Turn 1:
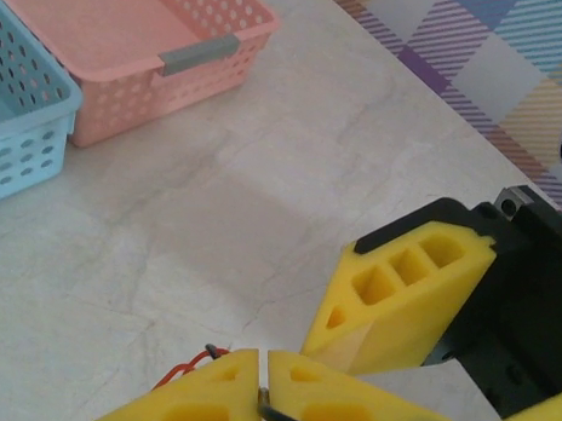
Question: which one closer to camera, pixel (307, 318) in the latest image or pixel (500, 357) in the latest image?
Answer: pixel (500, 357) in the latest image

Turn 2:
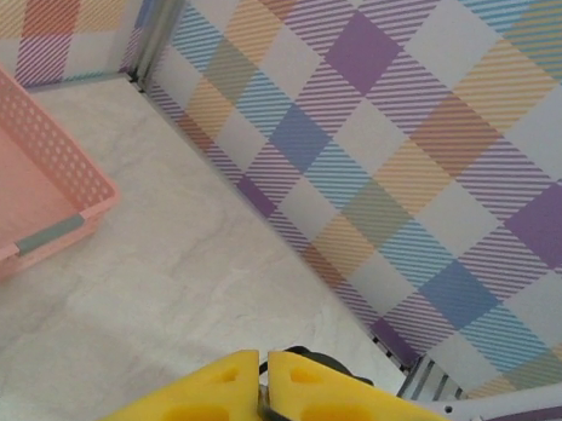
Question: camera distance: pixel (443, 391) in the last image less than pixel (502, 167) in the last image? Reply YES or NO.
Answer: NO

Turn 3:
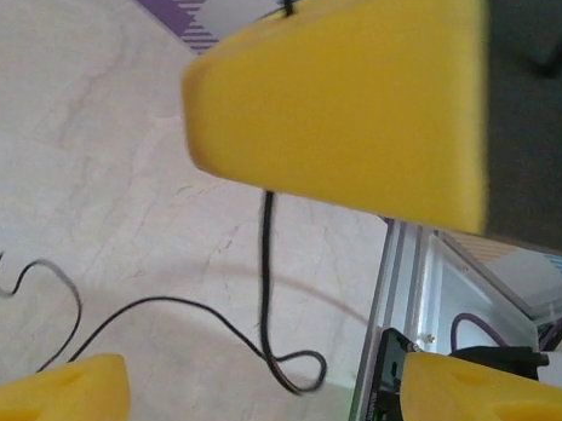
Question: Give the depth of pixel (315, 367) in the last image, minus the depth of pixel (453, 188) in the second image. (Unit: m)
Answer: -0.257

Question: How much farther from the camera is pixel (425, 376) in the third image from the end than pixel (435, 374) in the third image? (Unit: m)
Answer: 0.290

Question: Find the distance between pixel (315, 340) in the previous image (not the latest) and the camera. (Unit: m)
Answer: 0.696

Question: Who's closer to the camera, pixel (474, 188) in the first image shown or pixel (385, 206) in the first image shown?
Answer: pixel (385, 206) in the first image shown

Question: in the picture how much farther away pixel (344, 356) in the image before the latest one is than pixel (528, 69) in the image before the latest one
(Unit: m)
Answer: 0.122

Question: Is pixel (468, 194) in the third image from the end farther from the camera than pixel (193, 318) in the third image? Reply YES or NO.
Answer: YES

